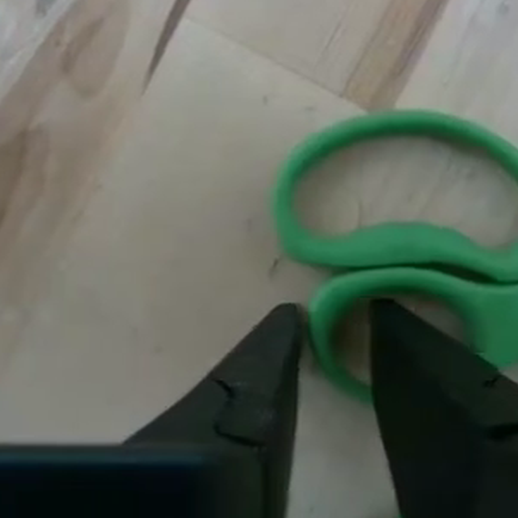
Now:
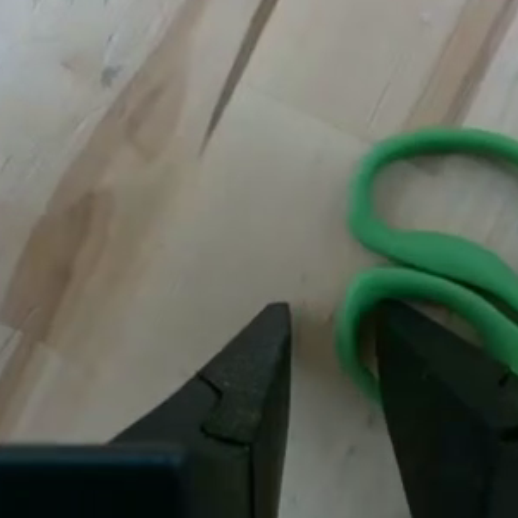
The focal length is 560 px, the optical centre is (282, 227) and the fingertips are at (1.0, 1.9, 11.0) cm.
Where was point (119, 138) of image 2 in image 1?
[55, 72]
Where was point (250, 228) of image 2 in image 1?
[195, 170]
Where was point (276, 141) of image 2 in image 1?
[222, 80]
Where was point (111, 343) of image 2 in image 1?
[49, 287]
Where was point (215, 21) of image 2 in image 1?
out of view
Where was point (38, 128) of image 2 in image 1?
out of view
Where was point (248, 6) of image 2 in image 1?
out of view
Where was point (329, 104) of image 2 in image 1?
[278, 41]
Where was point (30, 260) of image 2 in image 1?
out of view
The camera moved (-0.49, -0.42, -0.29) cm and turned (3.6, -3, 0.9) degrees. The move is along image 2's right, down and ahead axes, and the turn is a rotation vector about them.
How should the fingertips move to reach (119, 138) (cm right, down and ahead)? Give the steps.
Same point in image 1: (55, 72)
Lens distortion: small
With the camera's turn undone = (55, 72) rotated by (-3.6, 3, -0.9) degrees = (89, 115)
Shift in x = 89 − 119 = -30 px
Pixels from centre = 89 − 282 = -193 px
Depth = (focal length × move right − pixels from centre × move ahead) / shift = (560 × (-0.49) − (-193) × (-0.29)) / (-30) = (-274.4 − 55.97) / (-30) = -330.37 / (-30) = 11.0 cm
Right of the camera = (x − centre x) × depth / focal length = (119 − 282) × 11.0 / 560 = -3.2 cm
Down from the camera = (y − centre y) × depth / focal length = (138 − 227) × 11.0 / 560 = -1.7 cm
Offset = (right, down, depth) − fingertips = (-3.2, -1.7, 11.0) − (1.0, 1.9, 11.0) = (-4.2, -3.6, 0.0) cm
If I closed now, would that point be between the fingertips? no
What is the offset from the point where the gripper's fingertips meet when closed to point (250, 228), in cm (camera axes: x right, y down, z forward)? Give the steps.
Same point in image 1: (195, 170)
Lens distortion: small
With the camera's turn undone = (195, 170) rotated by (-3.6, 3, -0.9) degrees = (225, 207)
Shift in x = 225 − 250 = -25 px
Pixels from centre = 225 − 282 = -57 px
Depth = (focal length × move right − pixels from centre × move ahead) / shift = (560 × (-0.49) − (-57) × (-0.29)) / (-25) = (-274.4 − 16.53) / (-25) = -290.93 / (-25) = 11.6 cm
Right of the camera = (x − centre x) × depth / focal length = (250 − 282) × 11.6 / 560 = -0.7 cm
Down from the camera = (y − centre y) × depth / focal length = (228 − 227) × 11.6 / 560 = 0.0 cm
Offset = (right, down, depth) − fingertips = (-0.7, 0.0, 11.6) − (1.0, 1.9, 11.0) = (-1.7, -1.9, 0.6) cm
If I closed now, would that point be between the fingertips? maybe
